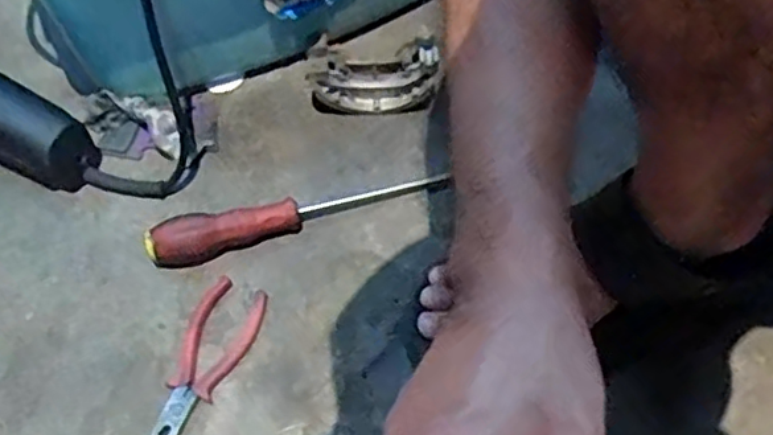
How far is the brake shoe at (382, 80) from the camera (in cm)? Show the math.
Opposite edges: (305, 75), (443, 75)
Actual size across the view ~ 11.1 cm
Size in the image = 443 - 305 = 138 px
Focal length ~ 750 px
Distance from the camera = focal length * actual size / size in the image = 750 * 11.1 / 138 = 60.3 cm
